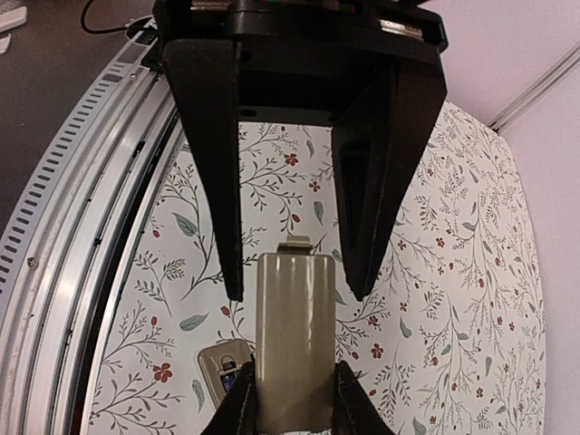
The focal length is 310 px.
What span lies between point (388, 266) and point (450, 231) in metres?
0.151

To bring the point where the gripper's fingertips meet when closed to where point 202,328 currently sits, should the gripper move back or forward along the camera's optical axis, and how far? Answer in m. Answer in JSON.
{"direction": "forward", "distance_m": 0.178}

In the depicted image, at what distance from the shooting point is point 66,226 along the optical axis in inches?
10.21

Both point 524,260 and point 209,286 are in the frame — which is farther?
point 524,260

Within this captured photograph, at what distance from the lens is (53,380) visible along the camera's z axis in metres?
0.197

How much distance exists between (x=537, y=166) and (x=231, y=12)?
789 mm

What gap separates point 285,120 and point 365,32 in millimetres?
64

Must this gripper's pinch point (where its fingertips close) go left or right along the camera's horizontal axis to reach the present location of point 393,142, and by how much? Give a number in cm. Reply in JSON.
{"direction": "right", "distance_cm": 2.9}

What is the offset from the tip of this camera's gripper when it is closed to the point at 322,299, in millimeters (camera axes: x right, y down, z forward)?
(8, -27, -4)

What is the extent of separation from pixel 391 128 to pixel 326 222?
284 millimetres

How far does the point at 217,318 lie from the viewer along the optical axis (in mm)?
280

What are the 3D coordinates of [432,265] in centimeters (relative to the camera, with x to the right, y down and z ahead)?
(19.7, 7.0, 39.8)

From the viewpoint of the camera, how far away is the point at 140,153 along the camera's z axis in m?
0.323

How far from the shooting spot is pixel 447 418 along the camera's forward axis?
306 millimetres

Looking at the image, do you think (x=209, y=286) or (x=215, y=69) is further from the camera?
(x=209, y=286)

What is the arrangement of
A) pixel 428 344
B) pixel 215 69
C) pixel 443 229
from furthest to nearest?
pixel 443 229
pixel 428 344
pixel 215 69

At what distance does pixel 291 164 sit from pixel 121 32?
36.3 centimetres

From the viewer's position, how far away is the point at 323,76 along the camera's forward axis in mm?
95

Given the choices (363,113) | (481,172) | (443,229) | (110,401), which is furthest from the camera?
(481,172)

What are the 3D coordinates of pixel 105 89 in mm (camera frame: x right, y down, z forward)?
(-249, -169, 339)

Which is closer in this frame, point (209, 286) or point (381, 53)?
point (381, 53)

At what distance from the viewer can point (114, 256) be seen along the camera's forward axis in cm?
27.0

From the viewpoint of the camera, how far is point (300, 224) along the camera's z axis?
355 millimetres

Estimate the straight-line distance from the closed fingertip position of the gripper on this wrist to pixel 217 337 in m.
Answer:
0.202

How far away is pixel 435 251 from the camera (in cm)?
41.1

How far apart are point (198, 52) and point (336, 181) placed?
0.082 metres

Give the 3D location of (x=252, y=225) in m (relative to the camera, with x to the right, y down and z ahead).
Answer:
(-0.042, 0.011, 0.334)
